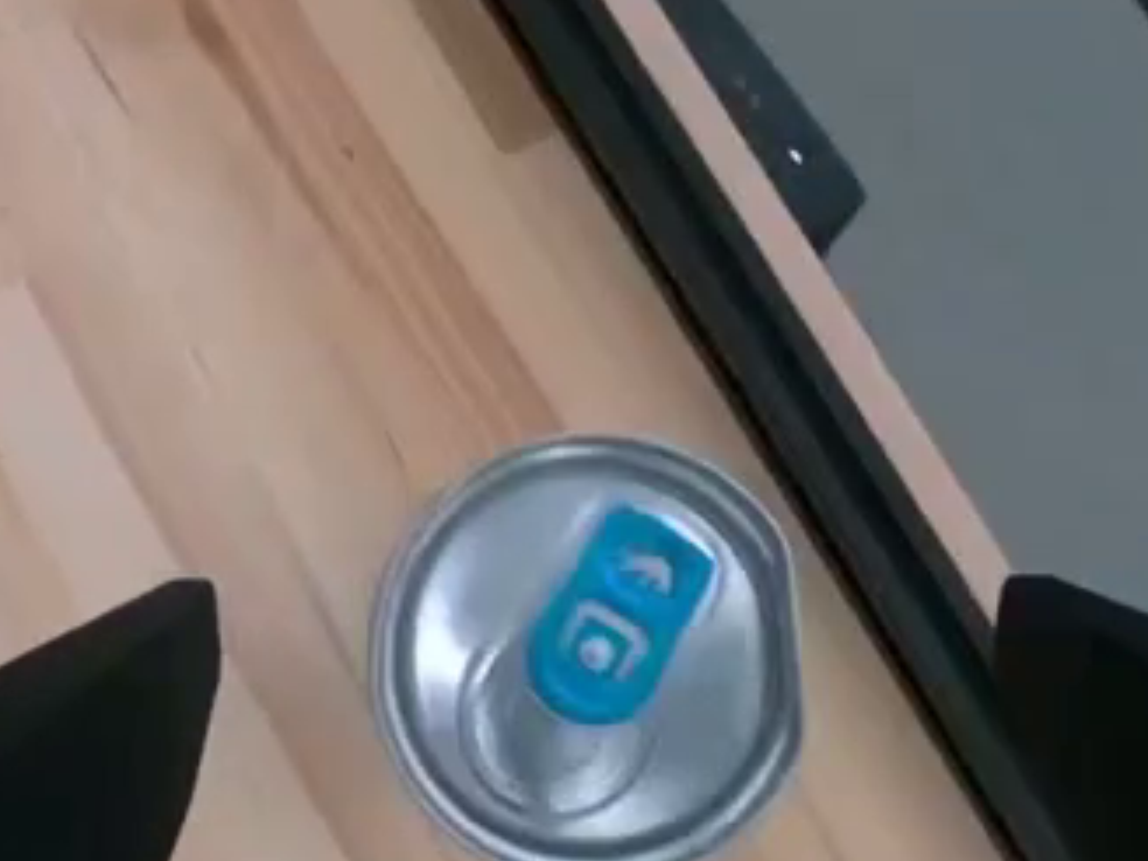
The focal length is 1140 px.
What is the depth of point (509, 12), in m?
0.295
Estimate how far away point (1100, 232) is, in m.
1.156
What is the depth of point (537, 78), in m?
0.292
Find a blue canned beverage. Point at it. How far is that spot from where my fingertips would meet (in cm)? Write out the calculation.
Where the fingertips would meet: pixel (623, 615), depth ≈ 10.9 cm
Blue canned beverage: pixel (586, 677), depth ≈ 13.2 cm
Forward = object depth − fingertip depth = 13.2 − 10.9 = 2.3 cm
Right of the fingertips ≈ -0.2 cm
Down from the fingertips ≈ 1.1 cm
Total distance = √(forward² + right² + down²) = √(2.3² + (-0.2)² + 1.1²) = 2.6 cm
